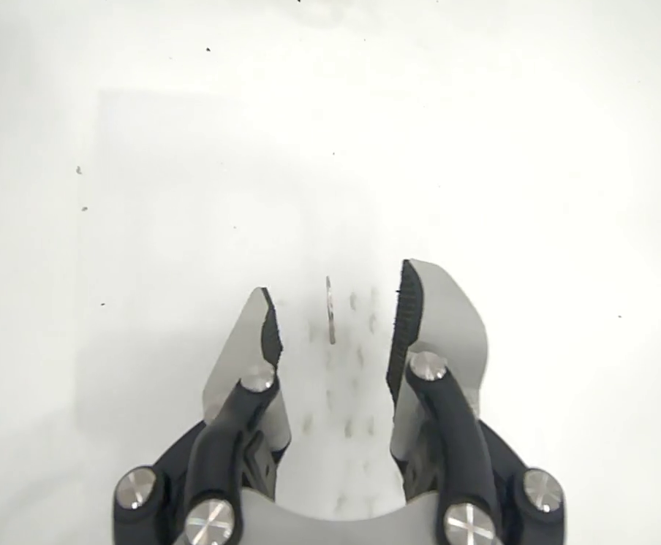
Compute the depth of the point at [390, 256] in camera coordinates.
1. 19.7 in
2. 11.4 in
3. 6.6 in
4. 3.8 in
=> 3
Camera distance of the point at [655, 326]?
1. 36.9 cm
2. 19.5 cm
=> 2
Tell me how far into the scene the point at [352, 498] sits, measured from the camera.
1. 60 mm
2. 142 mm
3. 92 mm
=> 2
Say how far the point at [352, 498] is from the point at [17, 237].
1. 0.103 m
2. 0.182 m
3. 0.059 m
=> 2
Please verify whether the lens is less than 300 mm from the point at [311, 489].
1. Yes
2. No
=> 1
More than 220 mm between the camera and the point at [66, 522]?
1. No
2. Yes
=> 1
